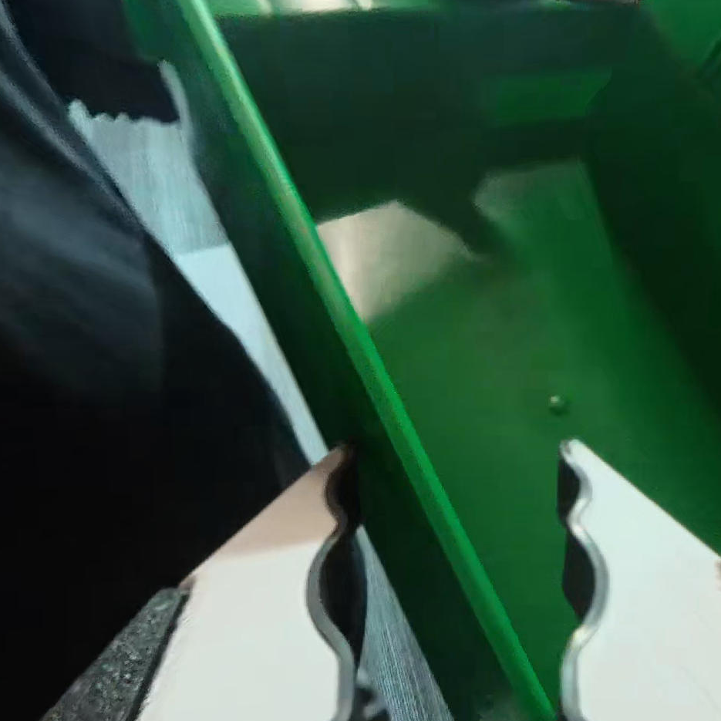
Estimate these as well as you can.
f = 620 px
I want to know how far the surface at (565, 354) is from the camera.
9.8 inches

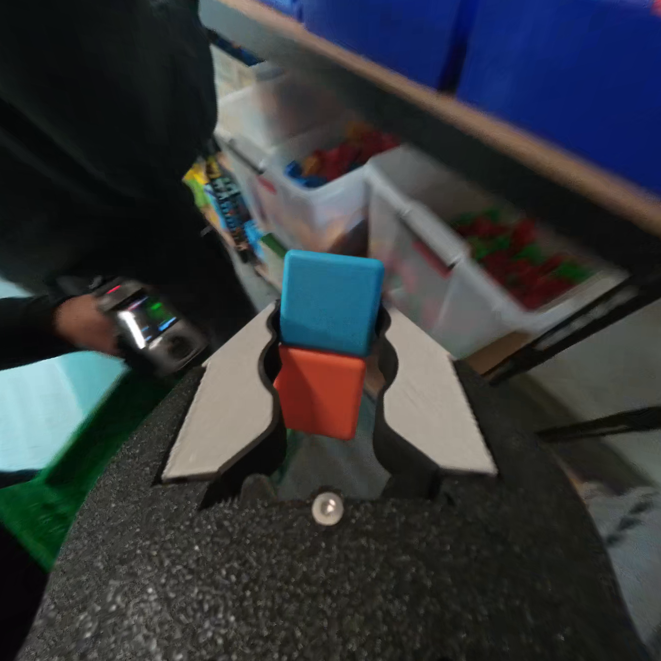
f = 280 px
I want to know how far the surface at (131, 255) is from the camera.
16.3 inches

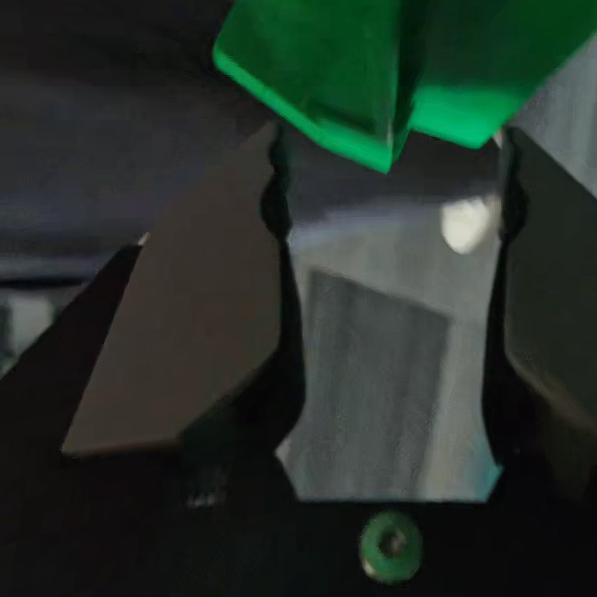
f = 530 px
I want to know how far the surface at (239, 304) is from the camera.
3.4 inches

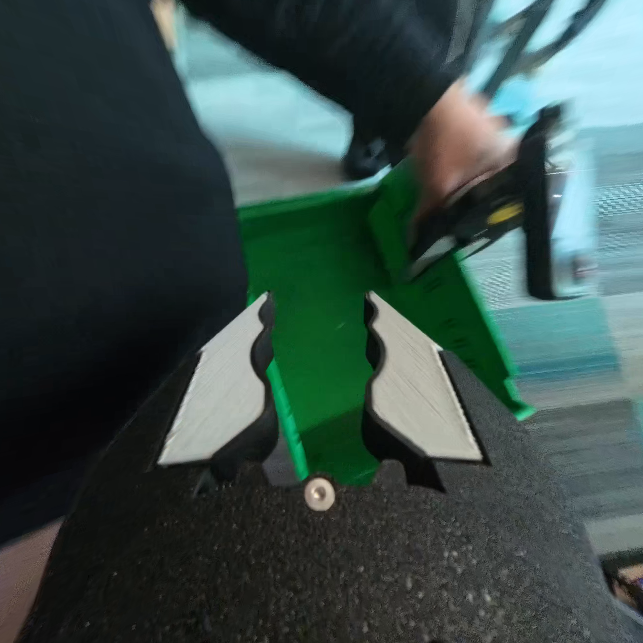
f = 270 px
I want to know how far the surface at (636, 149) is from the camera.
55.7 inches

